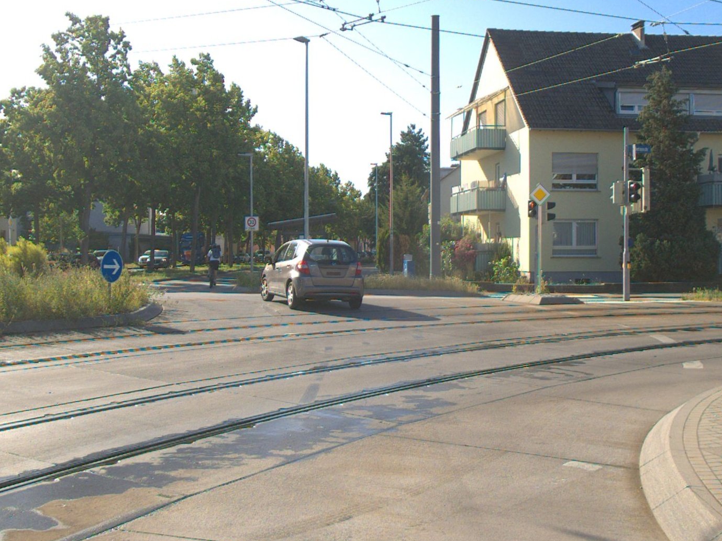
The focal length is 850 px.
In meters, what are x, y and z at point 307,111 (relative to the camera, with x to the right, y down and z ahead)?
(-1.95, -5.50, 30.56)

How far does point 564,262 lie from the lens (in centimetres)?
3689

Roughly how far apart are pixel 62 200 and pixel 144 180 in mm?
22058

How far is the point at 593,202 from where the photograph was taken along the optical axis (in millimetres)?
37042

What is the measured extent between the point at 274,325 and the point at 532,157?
23.2m

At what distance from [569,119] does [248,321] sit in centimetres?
2456

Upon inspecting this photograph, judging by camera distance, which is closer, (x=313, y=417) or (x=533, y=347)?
(x=313, y=417)

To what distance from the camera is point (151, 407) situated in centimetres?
789

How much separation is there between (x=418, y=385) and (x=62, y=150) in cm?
3797

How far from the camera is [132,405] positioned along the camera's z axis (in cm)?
814

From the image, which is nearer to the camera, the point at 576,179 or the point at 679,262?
the point at 679,262

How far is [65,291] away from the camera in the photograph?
1500cm

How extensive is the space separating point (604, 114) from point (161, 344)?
95.7ft

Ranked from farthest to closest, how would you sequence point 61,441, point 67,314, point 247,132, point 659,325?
point 247,132
point 659,325
point 67,314
point 61,441

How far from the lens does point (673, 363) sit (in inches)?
445

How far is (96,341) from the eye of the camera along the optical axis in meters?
13.0

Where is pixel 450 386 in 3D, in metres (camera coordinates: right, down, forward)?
(0.98, 1.21, 9.36)

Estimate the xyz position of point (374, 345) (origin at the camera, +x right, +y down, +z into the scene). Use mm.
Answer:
(191, 1073, 12769)

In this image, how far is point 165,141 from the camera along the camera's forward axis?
50118mm

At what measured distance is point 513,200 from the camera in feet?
127

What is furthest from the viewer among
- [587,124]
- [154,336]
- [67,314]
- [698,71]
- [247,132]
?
[247,132]

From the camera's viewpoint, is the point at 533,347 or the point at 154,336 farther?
the point at 154,336

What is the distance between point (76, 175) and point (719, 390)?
39257 mm
